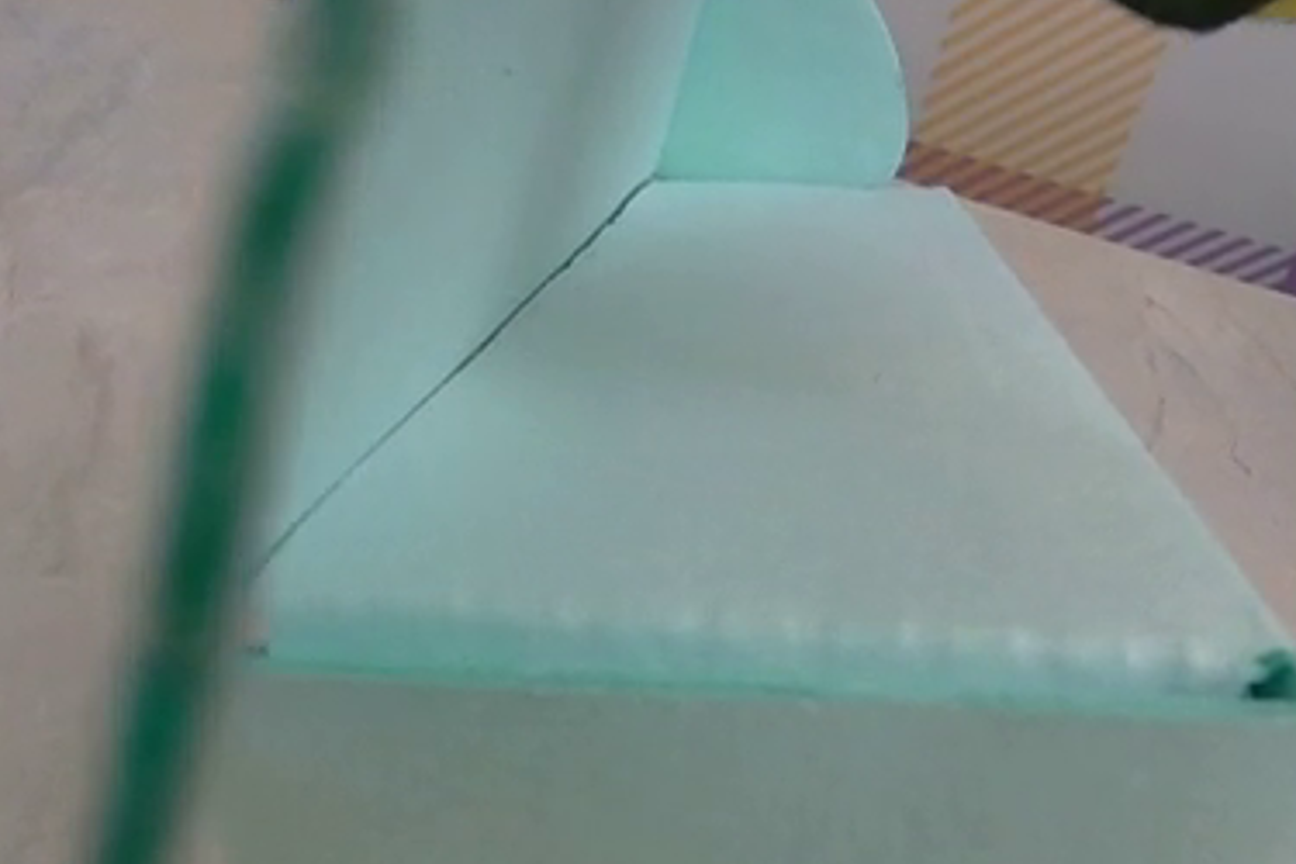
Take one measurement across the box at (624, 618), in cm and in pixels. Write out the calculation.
Physical span ≈ 3.5 cm
Edges: (250, 618), (1273, 618)
Span in the image = 1273 - 250 = 1023 px
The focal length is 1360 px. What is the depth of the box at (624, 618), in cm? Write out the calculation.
Depth = focal length * physical span / span in the image = 1360 * 3.5 / 1023 = 4.7 cm
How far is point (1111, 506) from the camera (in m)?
0.056
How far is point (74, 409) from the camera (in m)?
0.337
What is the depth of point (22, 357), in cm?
34.8
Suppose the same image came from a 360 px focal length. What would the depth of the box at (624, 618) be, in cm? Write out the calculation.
Depth = focal length * physical span / span in the image = 360 * 3.5 / 1023 = 1.2 cm
